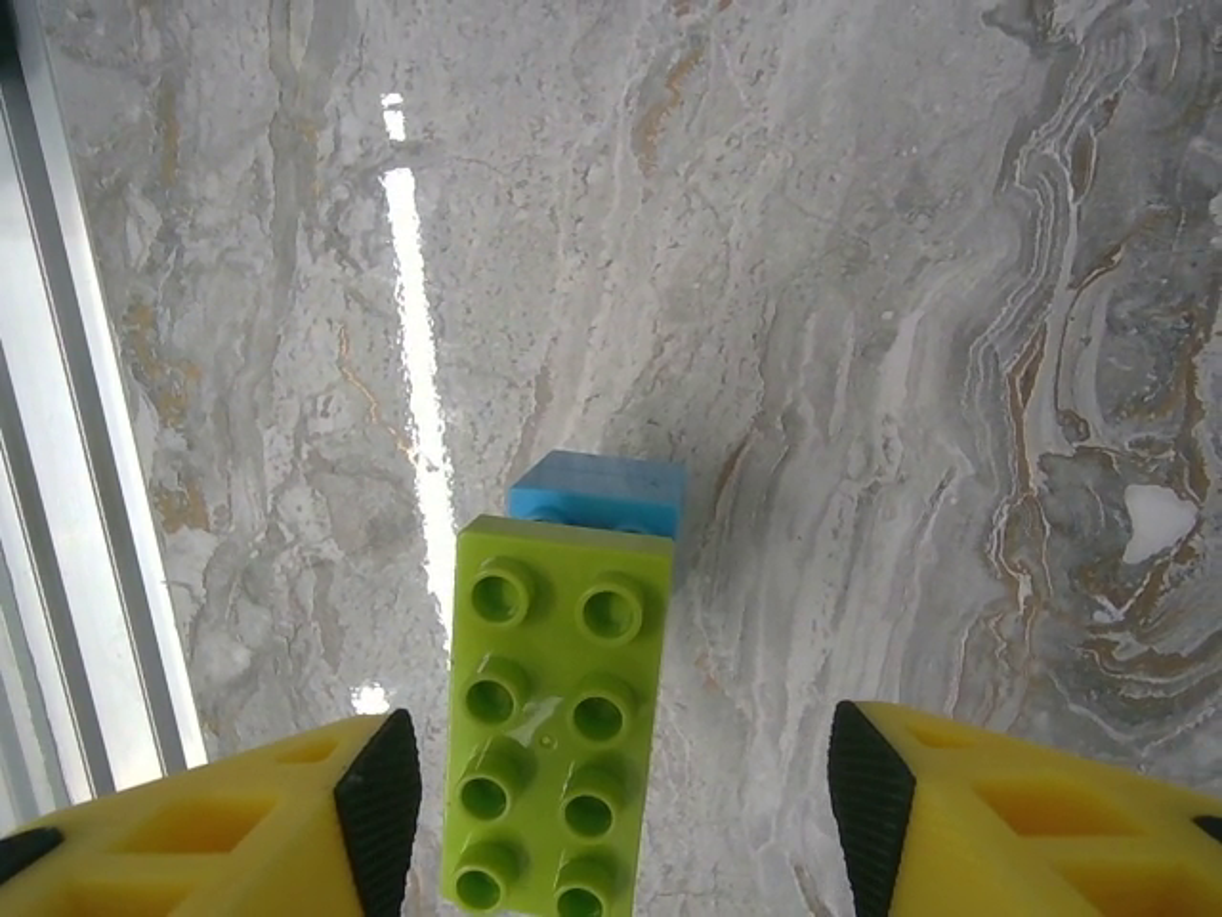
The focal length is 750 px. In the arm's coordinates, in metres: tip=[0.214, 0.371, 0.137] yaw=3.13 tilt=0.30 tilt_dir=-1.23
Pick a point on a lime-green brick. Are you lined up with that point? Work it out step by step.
Lime-green brick: at (562, 717)
Spot straight below the gripper: (631, 689)
Offset right in the image ≈ -0.011 m
Offset up in the image ≈ -0.005 m
Image right, in the arm's axes = (cos(yaw), sin(yaw)) = (cos(3.13), sin(3.13)) = (-1.000, 0.012)
Image up, in the arm's axes = (-sin(yaw), cos(yaw)) = (-0.012, -1.000)
Move = offset right × image right + offset up × image up = -0.011 × (-1.000, 0.012) + (-0.005) × (-0.012, -1.000) = (0.011, 0.005) m
Goal = tip + move = (0.214, 0.371) + (0.011, 0.005) = (0.225, 0.376) m
Length of the move = √(0.011² + 0.005²) = 0.012 m
Lined up (within 0.02 m)? 0.012 < 0.02, so yes
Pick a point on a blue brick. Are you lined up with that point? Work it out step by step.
Blue brick: at (600, 491)
Spot straight below the gripper: (631, 689)
Offset right in the image ≈ -0.010 m
Offset up in the image ≈ 0.020 m
Image right, in the arm's axes = (cos(yaw), sin(yaw)) = (cos(3.13), sin(3.13)) = (-1.000, 0.012)
Image up, in the arm's axes = (-sin(yaw), cos(yaw)) = (-0.012, -1.000)
Move = offset right × image right + offset up × image up = -0.010 × (-1.000, 0.012) + 0.020 × (-0.012, -1.000) = (0.010, -0.020) m
Goal = tip + move = (0.214, 0.371) + (0.010, -0.020) = (0.224, 0.351) m
Length of the move = √(0.010² + (-0.020)²) = 0.022 m
Lined up (within 0.02 m)? 0.022 ≥ 0.02, so no
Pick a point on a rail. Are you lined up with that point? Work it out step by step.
Rail: at (77, 495)
Spot straight below the gripper: (631, 689)
Offset right in the image ≈ -0.189 m
Offset up in the image ≈ 0.004 m
Image right, in the arm's axes = (cos(yaw), sin(yaw)) = (cos(3.13), sin(3.13)) = (-1.000, 0.012)
Image up, in the arm's axes = (-sin(yaw), cos(yaw)) = (-0.012, -1.000)
Move = offset right × image right + offset up × image up = -0.189 × (-1.000, 0.012) + 0.004 × (-0.012, -1.000) = (0.189, -0.006) m
Goal = tip + move = (0.214, 0.371) + (0.189, -0.006) = (0.403, 0.365) m
Length of the move = √(0.189² + (-0.006)²) = 0.189 m
Lined up (within 0.02 m)? 0.189 ≥ 0.02, so no
